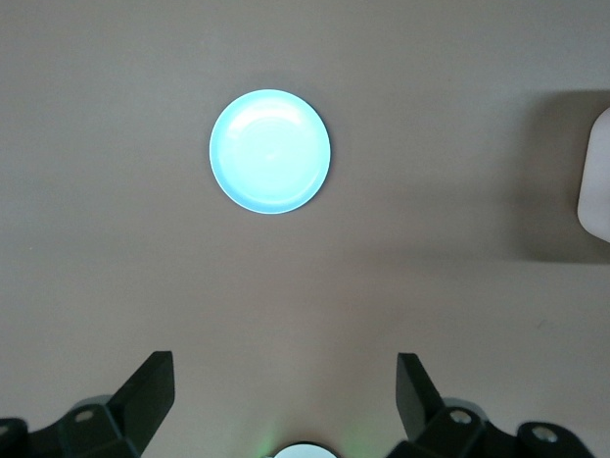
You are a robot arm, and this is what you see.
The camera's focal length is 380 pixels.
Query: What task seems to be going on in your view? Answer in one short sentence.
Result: The exact task isn't clear, but your open gripper is over a surface with a light blue round object on it.
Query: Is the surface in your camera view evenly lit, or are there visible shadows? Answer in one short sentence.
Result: There are visible shadows, including a dark one around the white object at the right edge.
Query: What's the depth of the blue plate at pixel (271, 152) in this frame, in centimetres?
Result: 58.5 centimeters.
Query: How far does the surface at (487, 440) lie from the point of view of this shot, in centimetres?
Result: 9.8 centimeters.
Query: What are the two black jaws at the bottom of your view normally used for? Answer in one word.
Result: Gripping
